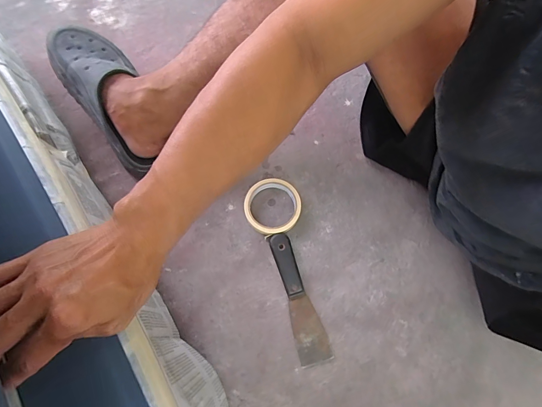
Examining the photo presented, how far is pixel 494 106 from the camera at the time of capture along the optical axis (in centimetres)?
24.9

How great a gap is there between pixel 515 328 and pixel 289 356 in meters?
0.32

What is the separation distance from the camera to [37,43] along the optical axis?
2.128ft

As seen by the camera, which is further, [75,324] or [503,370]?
[503,370]

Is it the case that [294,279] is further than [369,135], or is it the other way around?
[369,135]

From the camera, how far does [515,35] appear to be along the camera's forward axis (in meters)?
0.22

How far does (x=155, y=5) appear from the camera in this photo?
2.277ft

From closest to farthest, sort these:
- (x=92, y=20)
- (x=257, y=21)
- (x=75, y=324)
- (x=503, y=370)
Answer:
(x=75, y=324) < (x=257, y=21) < (x=503, y=370) < (x=92, y=20)

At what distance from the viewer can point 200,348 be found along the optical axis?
0.47m

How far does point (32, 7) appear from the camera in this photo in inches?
26.64

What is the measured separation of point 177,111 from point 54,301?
1.094 ft

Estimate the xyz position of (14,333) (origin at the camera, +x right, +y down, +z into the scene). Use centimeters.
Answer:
(-18.0, 9.1, 22.0)

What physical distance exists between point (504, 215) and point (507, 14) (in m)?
0.18

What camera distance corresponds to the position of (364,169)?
1.855 ft

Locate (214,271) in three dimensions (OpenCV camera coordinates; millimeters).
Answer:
(-90, 109, 503)

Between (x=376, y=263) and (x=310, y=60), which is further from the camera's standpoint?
(x=376, y=263)

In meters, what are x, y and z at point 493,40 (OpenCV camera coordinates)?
(0.165, -0.121, 0.233)

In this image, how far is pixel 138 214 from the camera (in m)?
0.26

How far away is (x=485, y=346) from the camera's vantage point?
48.0 centimetres

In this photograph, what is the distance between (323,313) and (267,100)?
35.1 cm

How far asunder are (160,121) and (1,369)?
35.8 centimetres

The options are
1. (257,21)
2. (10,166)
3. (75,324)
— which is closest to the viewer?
(75,324)

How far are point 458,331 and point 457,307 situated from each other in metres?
0.04
